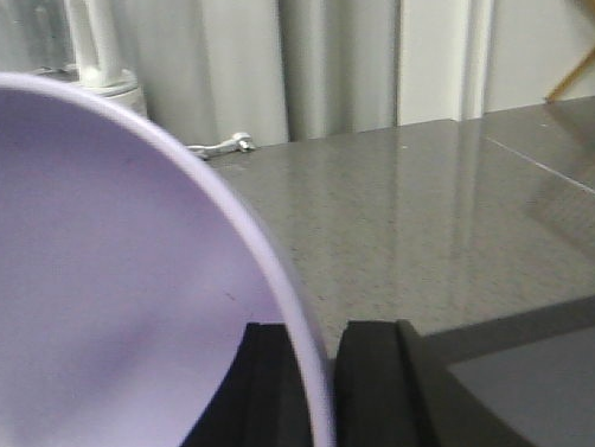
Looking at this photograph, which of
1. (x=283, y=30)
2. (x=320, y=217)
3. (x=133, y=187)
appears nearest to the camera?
(x=133, y=187)

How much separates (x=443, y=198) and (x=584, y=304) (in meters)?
0.289

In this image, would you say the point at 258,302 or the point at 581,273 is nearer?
the point at 258,302

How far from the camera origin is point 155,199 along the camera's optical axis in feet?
0.428

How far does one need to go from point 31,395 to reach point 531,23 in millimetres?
1222

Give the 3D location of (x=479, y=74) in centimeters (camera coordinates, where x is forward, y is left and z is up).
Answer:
(115.4, -36.4, 30.0)

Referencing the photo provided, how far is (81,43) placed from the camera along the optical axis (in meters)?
0.862

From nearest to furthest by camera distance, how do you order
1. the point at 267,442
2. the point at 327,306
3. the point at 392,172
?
the point at 267,442 → the point at 327,306 → the point at 392,172

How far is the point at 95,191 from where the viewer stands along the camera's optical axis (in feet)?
0.437

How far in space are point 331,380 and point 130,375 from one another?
79 millimetres

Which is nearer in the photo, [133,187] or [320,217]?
[133,187]

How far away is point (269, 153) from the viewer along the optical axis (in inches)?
42.80

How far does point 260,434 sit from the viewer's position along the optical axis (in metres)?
0.079

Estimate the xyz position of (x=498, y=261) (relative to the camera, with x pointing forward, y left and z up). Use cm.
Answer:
(69.3, -24.0, -4.5)

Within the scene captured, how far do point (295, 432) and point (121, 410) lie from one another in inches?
3.52

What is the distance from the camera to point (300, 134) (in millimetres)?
1157

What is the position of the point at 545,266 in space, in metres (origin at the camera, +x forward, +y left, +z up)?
(0.671, -0.288, -0.050)

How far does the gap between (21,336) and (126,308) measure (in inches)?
1.14

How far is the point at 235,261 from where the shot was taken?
5.17 inches

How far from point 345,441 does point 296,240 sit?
0.702m

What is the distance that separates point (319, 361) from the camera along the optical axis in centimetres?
9.1

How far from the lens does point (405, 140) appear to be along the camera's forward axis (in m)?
1.103
